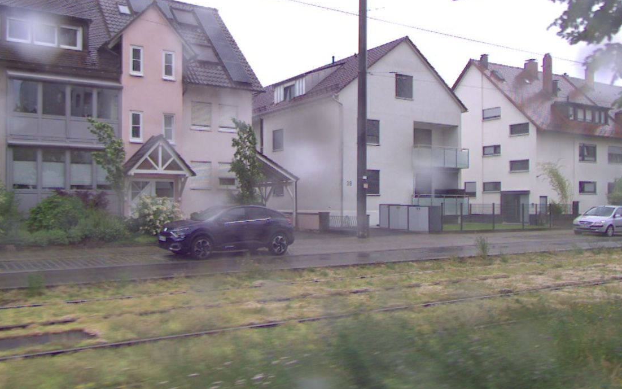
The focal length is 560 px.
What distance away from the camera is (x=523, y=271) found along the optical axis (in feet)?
39.3

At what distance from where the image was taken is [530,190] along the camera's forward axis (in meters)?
41.0

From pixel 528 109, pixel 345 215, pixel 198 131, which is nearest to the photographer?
pixel 198 131

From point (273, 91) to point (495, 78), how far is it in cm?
1747

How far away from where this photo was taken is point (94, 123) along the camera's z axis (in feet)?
62.3

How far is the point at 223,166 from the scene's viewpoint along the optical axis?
2660 cm

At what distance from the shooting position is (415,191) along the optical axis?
34.0 meters

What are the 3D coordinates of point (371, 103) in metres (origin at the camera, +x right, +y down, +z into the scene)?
(3.38, -5.08, 32.69)

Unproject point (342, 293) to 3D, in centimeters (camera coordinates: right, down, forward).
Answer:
(49, 157, 927)

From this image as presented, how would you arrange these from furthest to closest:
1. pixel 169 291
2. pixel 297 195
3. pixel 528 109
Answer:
pixel 528 109 → pixel 297 195 → pixel 169 291

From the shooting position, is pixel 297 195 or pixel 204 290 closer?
pixel 204 290

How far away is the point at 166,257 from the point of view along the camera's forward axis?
15.2m

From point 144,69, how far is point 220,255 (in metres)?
11.2

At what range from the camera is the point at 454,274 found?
35.8 ft

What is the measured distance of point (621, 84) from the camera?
5.28m

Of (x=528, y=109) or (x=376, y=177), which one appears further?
(x=528, y=109)

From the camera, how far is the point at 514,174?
42073 mm

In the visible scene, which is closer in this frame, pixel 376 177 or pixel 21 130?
pixel 21 130

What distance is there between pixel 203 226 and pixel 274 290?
674 centimetres

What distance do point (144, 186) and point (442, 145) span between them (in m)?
19.7

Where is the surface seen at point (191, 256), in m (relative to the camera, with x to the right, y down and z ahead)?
(-3.41, 1.68, 15.53)

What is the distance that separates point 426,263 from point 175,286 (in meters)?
6.62

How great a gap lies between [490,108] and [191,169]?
1106 inches
